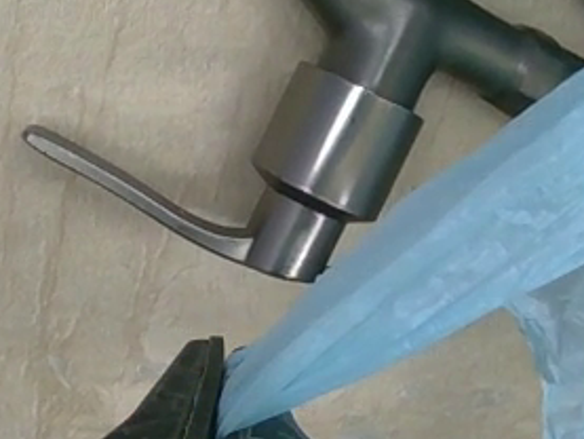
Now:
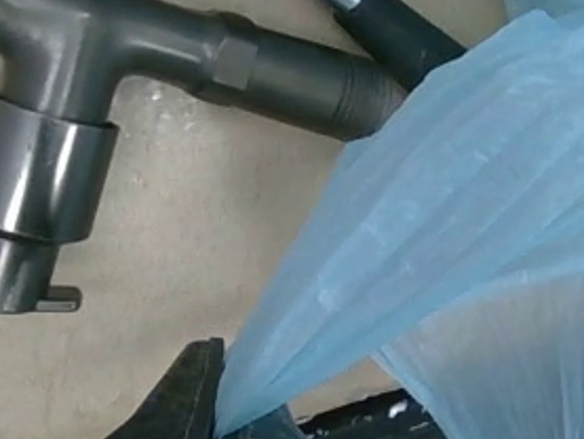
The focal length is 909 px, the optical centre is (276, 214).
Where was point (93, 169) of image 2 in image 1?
[394, 155]
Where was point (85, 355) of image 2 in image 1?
hidden
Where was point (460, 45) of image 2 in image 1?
out of view
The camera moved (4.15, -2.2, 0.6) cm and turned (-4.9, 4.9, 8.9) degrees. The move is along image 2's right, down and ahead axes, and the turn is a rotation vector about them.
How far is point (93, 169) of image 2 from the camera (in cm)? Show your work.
Match in image 1: (394, 155)
Lens distortion: small
With the camera's turn undone = (394, 155) rotated by (4.9, -4.9, -8.9) degrees = (300, 66)
Parallax in x = 300 - 93 = 207 px
Pixels from centre = 300 - 276 = 24 px
Depth = (focal length * move right - pixels from centre * move ahead) / parallax = (909 * 4.15 - 24 * 0.6) / 207 = (3772.35 - 14.4) / 207 = 3757.95 / 207 = 18.2 cm
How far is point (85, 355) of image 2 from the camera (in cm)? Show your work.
Match in image 1: hidden, so can't triangulate
Estimated depth: about 22.2 cm
